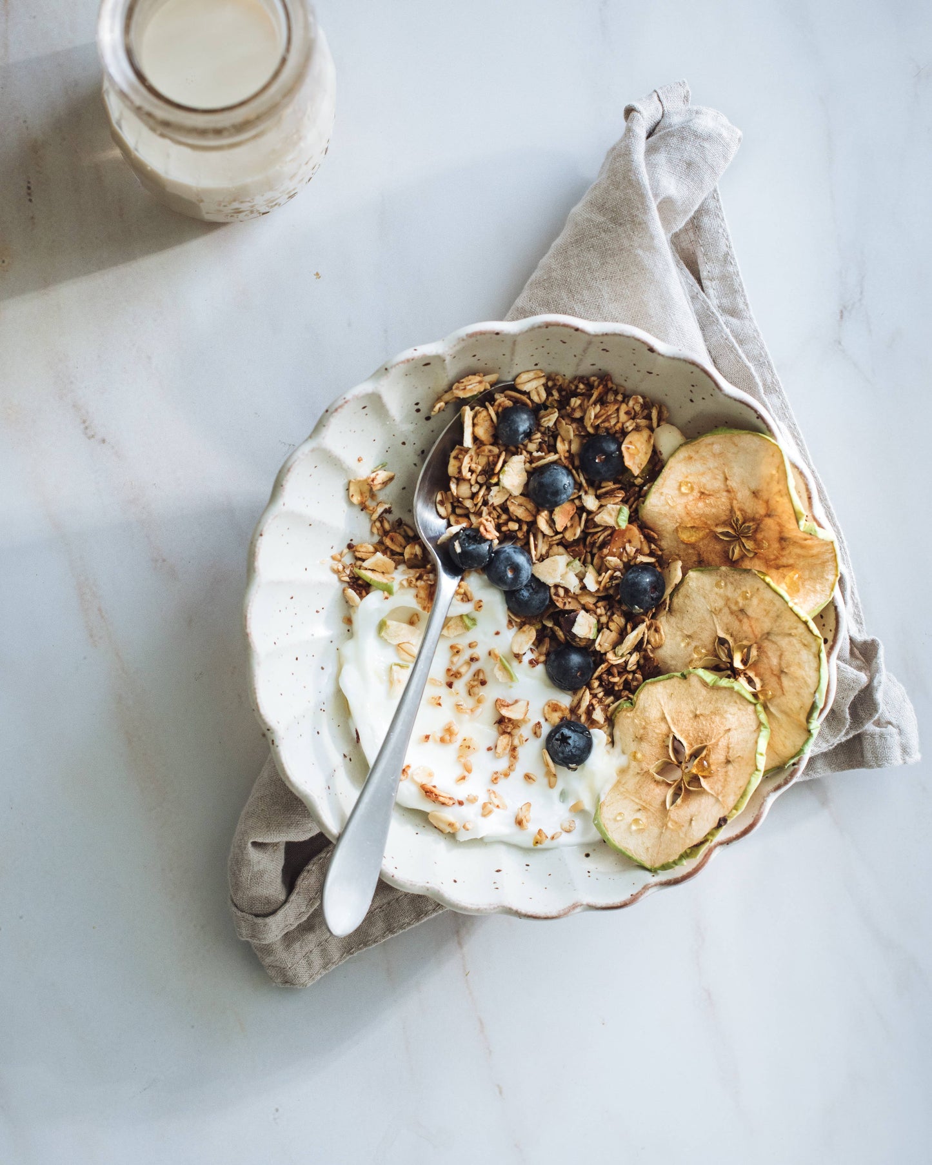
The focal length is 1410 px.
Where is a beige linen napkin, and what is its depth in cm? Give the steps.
Location: (684, 306)
Opposite edges: (306, 984), (740, 138)
Apparent size = sqrt((740 - 306)^2 + (984 - 138)^2) = 951 px
Real size ≈ 33.9 cm
Depth = focal length * real size / apparent size = 1410 * 33.9 / 951 = 50.3 cm
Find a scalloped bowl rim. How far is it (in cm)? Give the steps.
Location: (444, 351)
Opposite edges: (495, 323), (579, 910)
Apparent size = sqrt((579 - 495)^2 + (910 - 323)^2) = 593 px
Real size ≈ 18.7 cm
Depth = focal length * real size / apparent size = 1410 * 18.7 / 593 = 44.5 cm
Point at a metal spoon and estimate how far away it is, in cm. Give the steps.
Location: (391, 753)
Opposite edges: (340, 935), (480, 394)
Apparent size = sqrt((480 - 340)^2 + (935 - 394)^2) = 559 px
Real size ≈ 17.4 cm
Depth = focal length * real size / apparent size = 1410 * 17.4 / 559 = 43.9 cm
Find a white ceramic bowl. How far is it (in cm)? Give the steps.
Location: (320, 609)
Opposite edges: (414, 889), (479, 325)
Apparent size = sqrt((479 - 414)^2 + (889 - 325)^2) = 568 px
Real size ≈ 18.4 cm
Depth = focal length * real size / apparent size = 1410 * 18.4 / 568 = 45.7 cm
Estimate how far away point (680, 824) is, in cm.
45.4
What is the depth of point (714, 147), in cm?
50.9
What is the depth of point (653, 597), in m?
0.46
